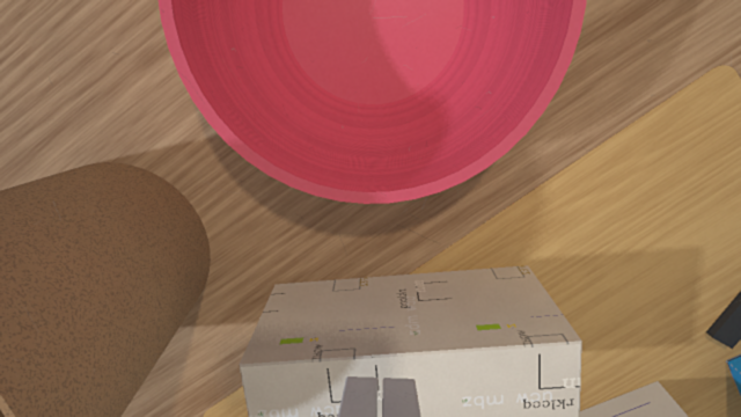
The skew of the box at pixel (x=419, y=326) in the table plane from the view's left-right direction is 5°.
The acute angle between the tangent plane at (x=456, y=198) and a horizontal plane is 0°.
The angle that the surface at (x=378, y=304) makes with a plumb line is 0°.
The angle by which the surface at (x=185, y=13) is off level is 85°.
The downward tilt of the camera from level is 74°.
